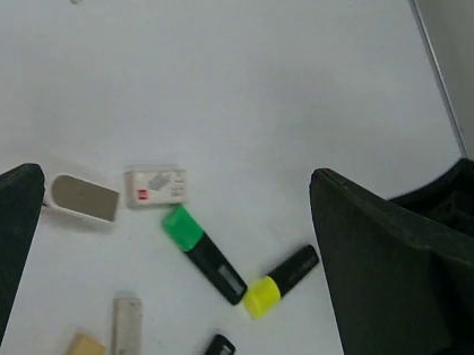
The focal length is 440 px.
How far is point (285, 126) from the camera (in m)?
0.509
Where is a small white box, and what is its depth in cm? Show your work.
Position in the image: (151, 185)
Edge pixels: (155, 167), (157, 204)
Span in the image = √((157 - 155)² + (204 - 167)²) = 37 px
Actual span ≈ 3.2 cm
Distance = focal length × actual span / span in the image = 440 × 3.2 / 37 = 38.1 cm
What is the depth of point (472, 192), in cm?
30.2
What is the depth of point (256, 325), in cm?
41.5
